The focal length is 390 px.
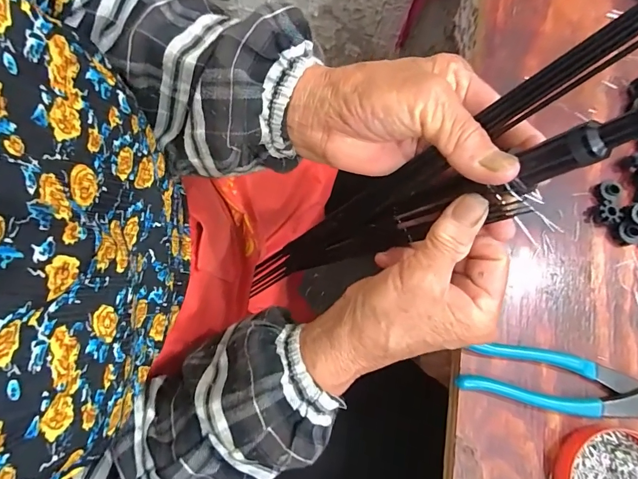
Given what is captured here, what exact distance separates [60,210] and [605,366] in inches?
14.61

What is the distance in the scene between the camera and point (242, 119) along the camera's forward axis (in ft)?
0.758

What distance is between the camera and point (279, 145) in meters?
0.253

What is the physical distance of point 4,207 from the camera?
15.6cm

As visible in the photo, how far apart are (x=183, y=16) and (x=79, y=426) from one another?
24.2 centimetres

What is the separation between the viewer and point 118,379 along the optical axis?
0.725 ft

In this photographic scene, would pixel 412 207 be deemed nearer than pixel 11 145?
No

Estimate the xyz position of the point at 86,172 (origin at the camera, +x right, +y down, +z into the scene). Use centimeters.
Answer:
(-11.8, -3.4, 19.5)

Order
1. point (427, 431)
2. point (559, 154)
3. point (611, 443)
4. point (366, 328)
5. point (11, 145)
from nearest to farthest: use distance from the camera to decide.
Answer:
point (11, 145)
point (559, 154)
point (366, 328)
point (611, 443)
point (427, 431)

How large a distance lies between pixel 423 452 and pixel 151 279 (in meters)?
0.438

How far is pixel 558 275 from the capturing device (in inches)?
12.66

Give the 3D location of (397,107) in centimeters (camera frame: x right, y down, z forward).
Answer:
(3.9, -6.6, 19.9)

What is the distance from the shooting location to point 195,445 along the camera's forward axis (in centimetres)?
23.5

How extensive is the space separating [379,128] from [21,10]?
17.1 centimetres

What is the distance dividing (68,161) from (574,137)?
233mm

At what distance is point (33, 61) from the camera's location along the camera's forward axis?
17.0 cm

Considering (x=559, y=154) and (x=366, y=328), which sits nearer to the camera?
(x=559, y=154)

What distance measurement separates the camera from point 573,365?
29.5 centimetres

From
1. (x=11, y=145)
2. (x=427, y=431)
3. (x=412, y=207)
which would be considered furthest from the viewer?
(x=427, y=431)

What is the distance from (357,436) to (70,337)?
445 millimetres

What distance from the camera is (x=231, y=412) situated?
224mm

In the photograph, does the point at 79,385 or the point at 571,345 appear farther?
the point at 571,345

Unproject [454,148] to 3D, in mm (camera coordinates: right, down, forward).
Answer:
(68, -46, 200)
